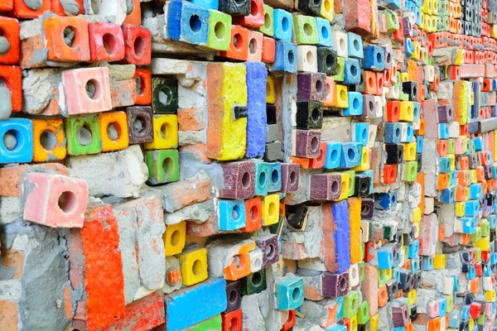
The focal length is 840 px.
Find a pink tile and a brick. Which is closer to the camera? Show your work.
Pink tile: at (55, 200), depth ≈ 146.7 cm
Brick: at (111, 172), depth ≈ 167.4 cm
Comparison: 146.7 < 167.4
Answer: pink tile
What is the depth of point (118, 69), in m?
1.657
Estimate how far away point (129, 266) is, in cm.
165.8
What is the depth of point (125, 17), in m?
1.661
